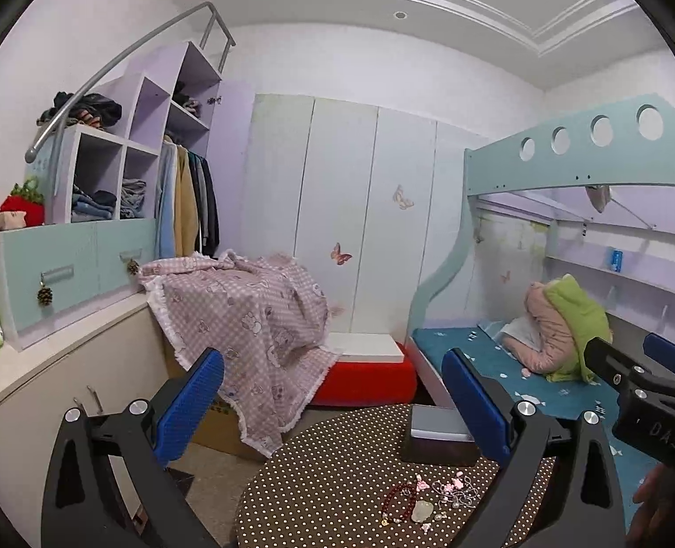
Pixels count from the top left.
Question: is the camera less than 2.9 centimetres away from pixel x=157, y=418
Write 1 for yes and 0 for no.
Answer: 0

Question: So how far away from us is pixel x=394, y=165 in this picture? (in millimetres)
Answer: 1541 millimetres

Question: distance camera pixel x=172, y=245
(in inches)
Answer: 38.9 inches

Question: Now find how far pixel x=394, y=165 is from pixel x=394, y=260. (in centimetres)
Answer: 59.0 centimetres

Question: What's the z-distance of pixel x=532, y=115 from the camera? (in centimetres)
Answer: 153.0 centimetres

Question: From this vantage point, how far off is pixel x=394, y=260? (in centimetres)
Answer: 165.6 centimetres

